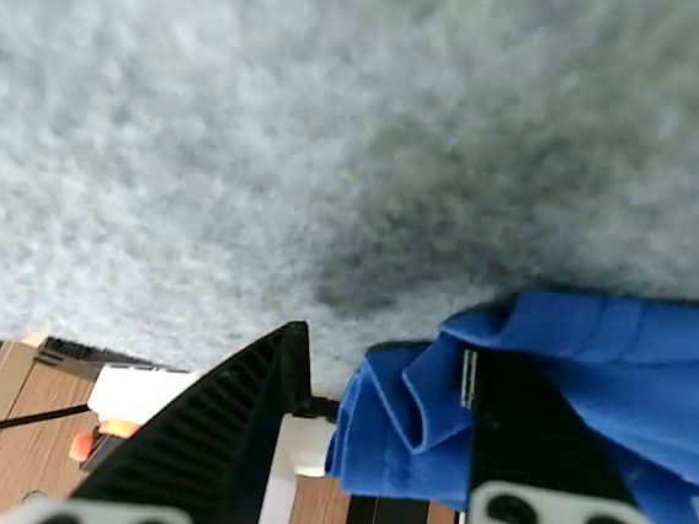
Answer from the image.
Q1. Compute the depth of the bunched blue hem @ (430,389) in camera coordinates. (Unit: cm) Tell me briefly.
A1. In this image, the depth of the bunched blue hem @ (430,389) is roughly 11.9 cm.

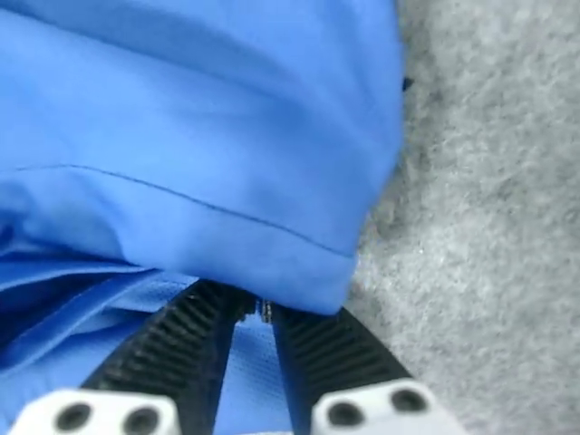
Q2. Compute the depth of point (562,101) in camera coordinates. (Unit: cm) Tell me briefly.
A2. In this image, the depth of point (562,101) is roughly 10.5 cm.

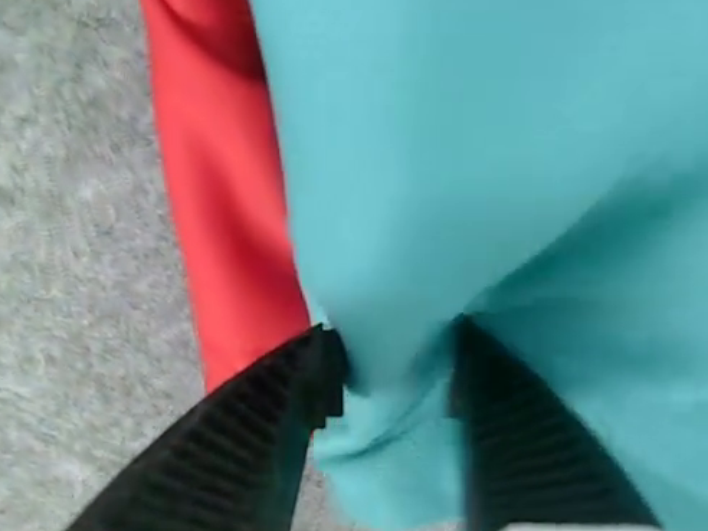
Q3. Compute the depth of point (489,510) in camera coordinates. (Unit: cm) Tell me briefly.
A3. In this image, the depth of point (489,510) is roughly 8.6 cm.

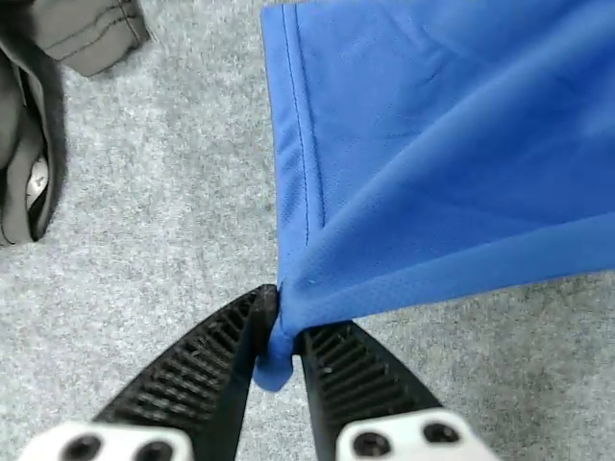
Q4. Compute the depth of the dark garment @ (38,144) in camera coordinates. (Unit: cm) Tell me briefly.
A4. In this image, the depth of the dark garment @ (38,144) is roughly 22.6 cm.

